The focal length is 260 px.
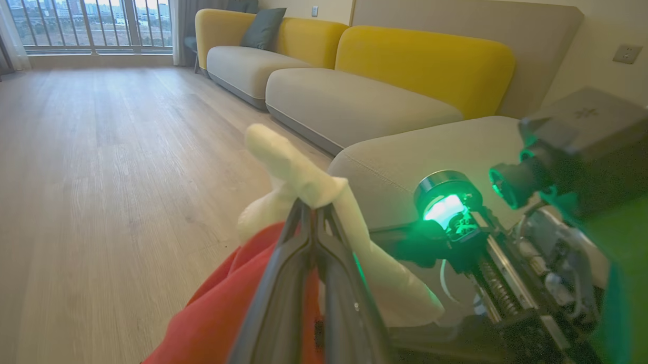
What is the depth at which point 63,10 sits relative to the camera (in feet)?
8.241

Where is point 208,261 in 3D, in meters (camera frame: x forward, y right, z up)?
(0.752, -0.341, -0.232)

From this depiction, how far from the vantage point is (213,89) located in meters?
2.387

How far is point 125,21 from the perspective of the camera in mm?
2937

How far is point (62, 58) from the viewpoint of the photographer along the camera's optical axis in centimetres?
254.0

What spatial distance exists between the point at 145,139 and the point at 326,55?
1438mm

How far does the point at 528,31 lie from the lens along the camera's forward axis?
1417 millimetres

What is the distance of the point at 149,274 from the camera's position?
693 millimetres

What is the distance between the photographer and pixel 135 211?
0.892 m

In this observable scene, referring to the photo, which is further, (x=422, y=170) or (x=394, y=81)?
(x=394, y=81)

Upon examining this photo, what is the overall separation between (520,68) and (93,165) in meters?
2.313

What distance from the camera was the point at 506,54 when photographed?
137.3cm

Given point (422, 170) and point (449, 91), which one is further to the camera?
point (449, 91)

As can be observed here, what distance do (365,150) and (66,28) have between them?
3.862m

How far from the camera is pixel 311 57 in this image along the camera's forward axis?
2.148m

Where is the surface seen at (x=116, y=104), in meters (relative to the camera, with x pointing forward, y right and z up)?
(1.769, -1.497, 0.557)

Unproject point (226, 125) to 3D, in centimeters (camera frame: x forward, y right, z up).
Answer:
(165.4, -64.0, 36.9)

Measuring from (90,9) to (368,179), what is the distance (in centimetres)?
395.1

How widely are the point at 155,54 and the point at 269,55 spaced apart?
2.068 m

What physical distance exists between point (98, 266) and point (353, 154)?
0.771 metres

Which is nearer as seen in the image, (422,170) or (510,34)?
(422,170)

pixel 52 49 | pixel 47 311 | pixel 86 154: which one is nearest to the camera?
pixel 47 311

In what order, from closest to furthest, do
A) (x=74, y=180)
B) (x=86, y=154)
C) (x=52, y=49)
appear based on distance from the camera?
(x=74, y=180), (x=86, y=154), (x=52, y=49)
